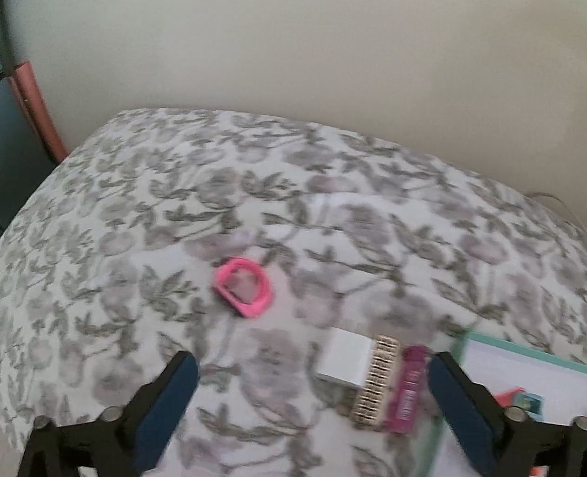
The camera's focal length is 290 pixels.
In camera coordinates, the spot at (x=396, y=227) has a depth of 31.7 centimeters.
The camera's distance to the white charger block at pixel (x=344, y=362) comes out to 21.1 centimeters.
Along the optical axis, the floral bedcover at pixel (x=136, y=215) is offset behind the spot at (x=302, y=436) by 17.6 centimeters.
In the depth comparison of the magenta tube at pixel (x=409, y=394) and the spot at (x=108, y=354), the closer one is the magenta tube at pixel (x=409, y=394).
Of the two, the spot at (x=386, y=301) and the spot at (x=383, y=453), the one nearest the camera is the spot at (x=383, y=453).
The spot at (x=132, y=73) is at a depth of 57.4 centimeters.
